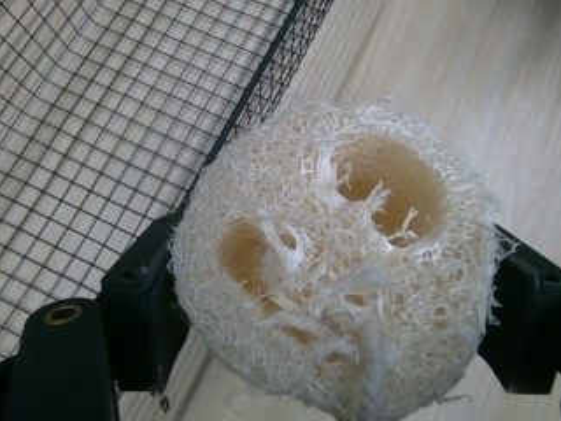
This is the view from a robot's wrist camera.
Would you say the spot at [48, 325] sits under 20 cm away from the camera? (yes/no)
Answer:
yes
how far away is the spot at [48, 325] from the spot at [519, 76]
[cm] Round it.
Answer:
around 31 cm
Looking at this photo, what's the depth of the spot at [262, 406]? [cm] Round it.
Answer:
around 21 cm
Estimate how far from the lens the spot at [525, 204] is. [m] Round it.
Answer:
around 0.24 m
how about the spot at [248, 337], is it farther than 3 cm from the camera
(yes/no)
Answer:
yes
